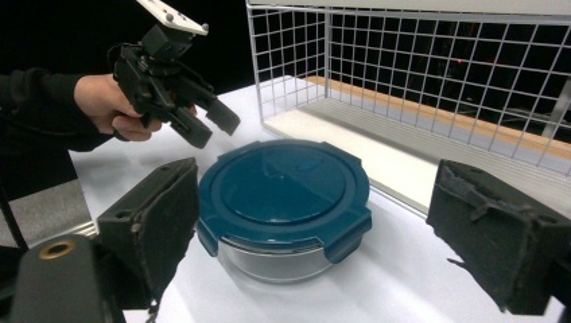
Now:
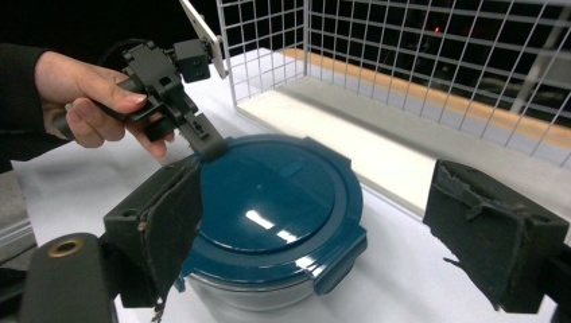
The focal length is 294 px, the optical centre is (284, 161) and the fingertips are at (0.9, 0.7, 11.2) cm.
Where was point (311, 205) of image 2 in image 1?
[324, 192]
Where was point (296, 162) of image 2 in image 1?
[314, 160]
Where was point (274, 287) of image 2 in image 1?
[290, 250]
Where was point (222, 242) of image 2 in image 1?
[248, 215]
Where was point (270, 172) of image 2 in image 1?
[290, 167]
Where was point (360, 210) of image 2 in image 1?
[366, 197]
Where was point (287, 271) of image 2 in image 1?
[300, 237]
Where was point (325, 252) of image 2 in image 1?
[333, 226]
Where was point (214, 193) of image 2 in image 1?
[243, 180]
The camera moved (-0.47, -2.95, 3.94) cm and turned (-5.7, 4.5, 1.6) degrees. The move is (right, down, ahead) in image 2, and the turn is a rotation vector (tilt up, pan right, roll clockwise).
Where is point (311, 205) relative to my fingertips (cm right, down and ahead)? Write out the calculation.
Match in image 1: (324, 192)
Lens distortion: small
Without the rotation = (324, 192) rotated by (5.7, -4.5, -1.6) degrees = (301, 162)
Parallax in y = 162 − 205 = -43 px
Pixels from centre = 162 − 161 = 1 px
Depth = (focal length × move down − pixels from centre × move ahead) ÷ parallax = (294 × (-2.95) − 1 × 3.94) ÷ (-43) = (-867.3 − 3.94) ÷ (-43) = -871.24 ÷ (-43) = 20.3 cm
Right of the camera = (x − centre x) × depth ÷ focal length = (311 − 284) × 20.3 ÷ 294 = 1.9 cm
Down from the camera = (y − centre y) × depth ÷ focal length = (205 − 161) × 20.3 ÷ 294 = 3.0 cm
Offset = (right, down, depth) − fingertips = (1.9, 3.0, 20.3) − (0.9, 0.7, 11.2) = (1.0, 2.3, 9.1) cm
Between the fingers? no
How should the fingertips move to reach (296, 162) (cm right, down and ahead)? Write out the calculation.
Match in image 1: (314, 160)
Lens distortion: small
Without the rotation = (314, 160) rotated by (5.7, -4.5, -1.6) degrees = (290, 130)
Parallax in y = 130 − 162 = -32 px
Pixels from centre = 130 − 161 = -31 px
Depth = (focal length × move down − pixels from centre × move ahead) ÷ parallax = (294 × (-2.95) − (-31) × 3.94) ÷ (-32) = (-867.3 − (-122.14)) ÷ (-32) = -745.16 ÷ (-32) = 23.3 cm
Right of the camera = (x − centre x) × depth ÷ focal length = (296 − 284) × 23.3 ÷ 294 = 1.0 cm
Down from the camera = (y − centre y) × depth ÷ focal length = (162 − 161) × 23.3 ÷ 294 = 0.1 cm
Offset = (right, down, depth) − fingertips = (1.0, 0.1, 23.3) − (0.9, 0.7, 11.2) = (0.1, -0.6, 12.1) cm
Between the fingers? no
